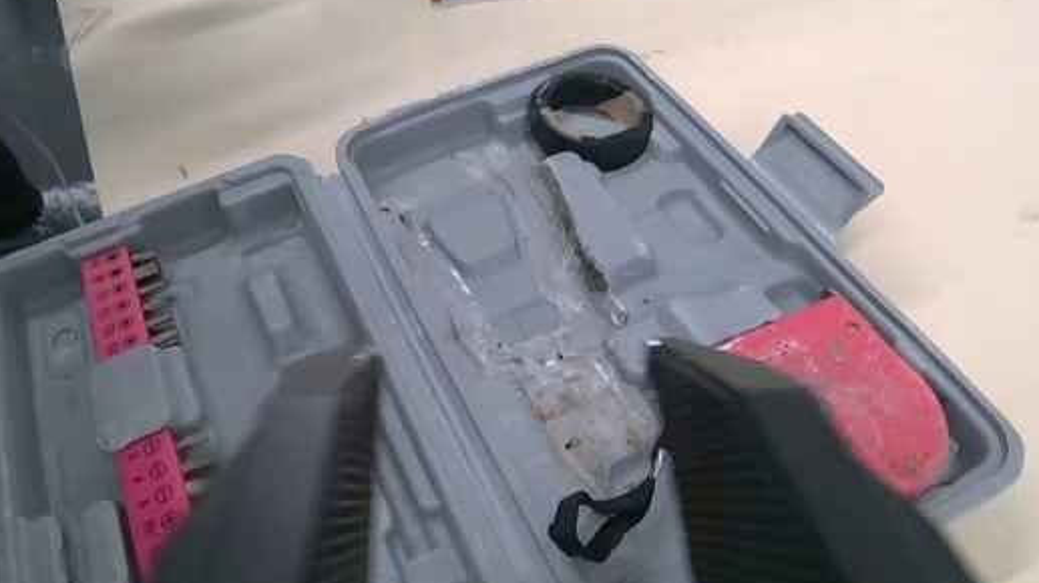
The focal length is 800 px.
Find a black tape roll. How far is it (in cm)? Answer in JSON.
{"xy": [569, 91], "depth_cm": 29.8}
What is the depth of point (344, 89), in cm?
33.8
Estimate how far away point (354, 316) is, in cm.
24.2
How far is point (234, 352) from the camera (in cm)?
24.6
